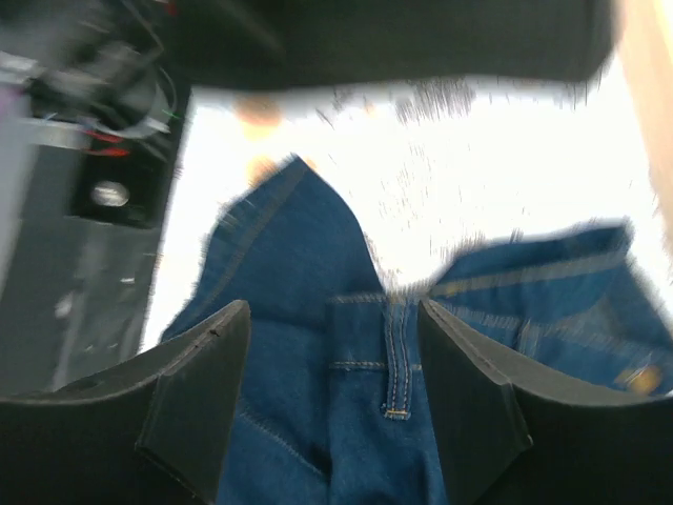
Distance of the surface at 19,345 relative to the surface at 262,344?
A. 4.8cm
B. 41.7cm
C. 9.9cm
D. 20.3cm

D.

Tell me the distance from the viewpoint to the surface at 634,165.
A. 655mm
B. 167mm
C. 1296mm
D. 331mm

D.

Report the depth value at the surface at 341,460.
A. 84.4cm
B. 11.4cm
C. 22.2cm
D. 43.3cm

C.

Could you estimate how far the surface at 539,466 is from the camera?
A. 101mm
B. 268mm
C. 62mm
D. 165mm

C.

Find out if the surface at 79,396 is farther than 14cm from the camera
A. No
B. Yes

A.

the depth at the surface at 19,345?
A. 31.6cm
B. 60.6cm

A.

